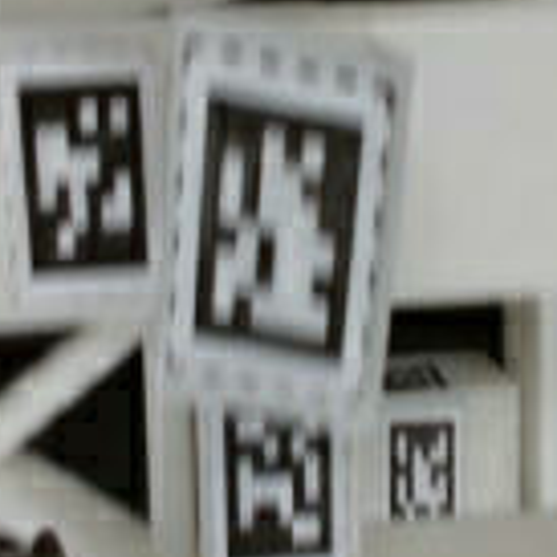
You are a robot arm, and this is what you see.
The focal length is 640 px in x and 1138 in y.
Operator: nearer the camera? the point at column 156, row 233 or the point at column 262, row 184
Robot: The point at column 262, row 184, I think.
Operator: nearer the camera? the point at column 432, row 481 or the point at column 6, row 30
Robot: The point at column 6, row 30, I think.
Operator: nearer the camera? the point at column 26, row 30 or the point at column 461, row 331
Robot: The point at column 26, row 30, I think.
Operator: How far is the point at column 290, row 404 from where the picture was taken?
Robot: It's 89 mm away.
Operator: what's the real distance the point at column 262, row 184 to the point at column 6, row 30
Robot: Best guess: 53 mm.
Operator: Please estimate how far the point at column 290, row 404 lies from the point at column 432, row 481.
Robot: Best guess: 129 mm.
